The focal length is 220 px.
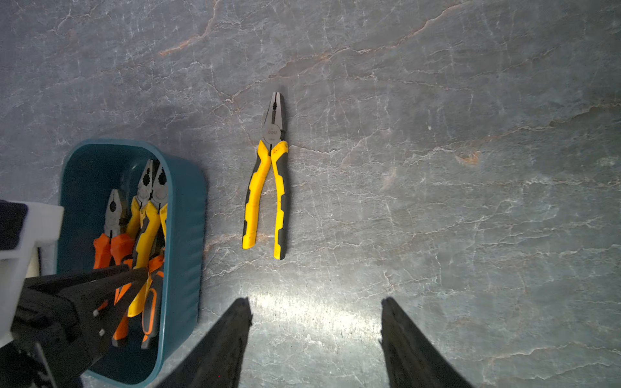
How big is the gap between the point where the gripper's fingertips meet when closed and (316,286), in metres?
0.161

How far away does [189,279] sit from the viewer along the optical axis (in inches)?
9.98

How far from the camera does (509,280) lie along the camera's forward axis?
7.99 inches

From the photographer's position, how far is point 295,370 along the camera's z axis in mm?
253

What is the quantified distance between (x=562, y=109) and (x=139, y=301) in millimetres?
466

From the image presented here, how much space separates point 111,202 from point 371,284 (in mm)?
332

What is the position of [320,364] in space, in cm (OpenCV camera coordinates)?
(0.9, 18.5, 24.6)

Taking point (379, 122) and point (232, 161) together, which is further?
point (232, 161)

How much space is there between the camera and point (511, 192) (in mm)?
203

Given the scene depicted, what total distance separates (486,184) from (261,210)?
0.237 metres

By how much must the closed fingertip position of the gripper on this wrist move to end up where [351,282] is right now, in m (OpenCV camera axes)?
(0.042, 0.045, 0.142)

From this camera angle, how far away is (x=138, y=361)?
0.813ft

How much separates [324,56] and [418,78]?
0.104 m

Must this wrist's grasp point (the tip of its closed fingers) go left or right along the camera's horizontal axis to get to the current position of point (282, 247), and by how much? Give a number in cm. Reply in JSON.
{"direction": "left", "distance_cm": 3.4}

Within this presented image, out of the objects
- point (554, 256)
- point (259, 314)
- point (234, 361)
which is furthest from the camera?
point (259, 314)

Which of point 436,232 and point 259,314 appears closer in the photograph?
point 436,232

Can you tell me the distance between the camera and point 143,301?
252 millimetres

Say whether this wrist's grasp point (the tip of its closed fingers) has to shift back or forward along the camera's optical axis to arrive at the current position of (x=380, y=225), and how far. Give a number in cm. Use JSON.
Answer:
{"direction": "forward", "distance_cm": 13.5}

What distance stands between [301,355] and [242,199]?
0.184 meters

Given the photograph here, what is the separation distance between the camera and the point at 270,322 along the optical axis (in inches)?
10.26

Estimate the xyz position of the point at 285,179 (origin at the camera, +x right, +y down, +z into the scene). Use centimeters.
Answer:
(-3.0, -0.9, 24.3)

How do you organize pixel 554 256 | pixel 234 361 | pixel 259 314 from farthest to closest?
1. pixel 259 314
2. pixel 554 256
3. pixel 234 361

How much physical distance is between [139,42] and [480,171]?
1.512ft

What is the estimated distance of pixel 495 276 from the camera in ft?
0.675

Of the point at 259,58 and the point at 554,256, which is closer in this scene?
the point at 554,256

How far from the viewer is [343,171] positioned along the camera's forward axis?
24.1 centimetres

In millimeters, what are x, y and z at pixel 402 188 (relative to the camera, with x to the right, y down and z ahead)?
(93, 0, 226)
